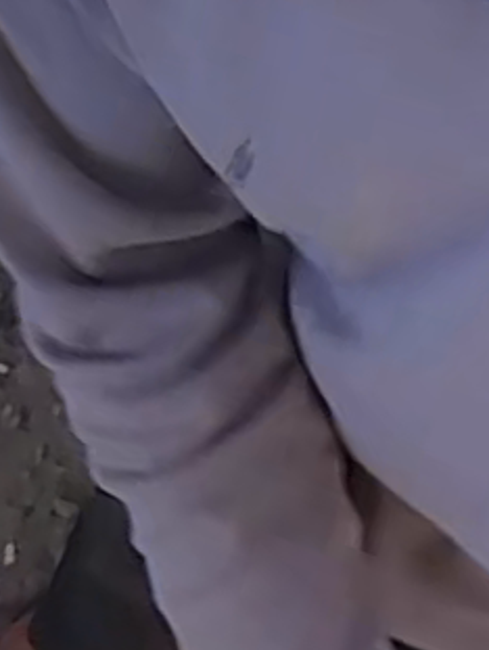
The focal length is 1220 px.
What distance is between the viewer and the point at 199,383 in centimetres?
39.5

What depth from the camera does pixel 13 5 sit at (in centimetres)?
30.8

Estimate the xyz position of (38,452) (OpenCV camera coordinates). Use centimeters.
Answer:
(-23.1, 14.3, 136.3)

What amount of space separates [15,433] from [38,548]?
0.133 meters

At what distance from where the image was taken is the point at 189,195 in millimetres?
384

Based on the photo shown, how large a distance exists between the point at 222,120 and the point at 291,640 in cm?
18.1

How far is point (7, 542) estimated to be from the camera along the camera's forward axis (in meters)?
1.316

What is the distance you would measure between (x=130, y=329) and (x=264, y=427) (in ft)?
0.183

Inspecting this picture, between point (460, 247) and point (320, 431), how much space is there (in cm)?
15.8

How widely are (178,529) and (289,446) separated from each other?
4.6cm

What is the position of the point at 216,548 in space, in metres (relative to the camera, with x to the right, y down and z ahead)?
(-0.009, 0.071, 0.393)

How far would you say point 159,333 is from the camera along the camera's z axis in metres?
0.390

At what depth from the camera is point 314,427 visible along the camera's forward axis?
1.375ft

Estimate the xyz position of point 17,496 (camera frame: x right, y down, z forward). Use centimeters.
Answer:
(-25.0, 18.9, 134.0)

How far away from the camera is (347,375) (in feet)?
1.274

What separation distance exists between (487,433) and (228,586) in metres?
0.104

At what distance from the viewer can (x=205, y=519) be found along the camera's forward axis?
0.393 metres

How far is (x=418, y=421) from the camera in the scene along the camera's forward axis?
0.366 metres
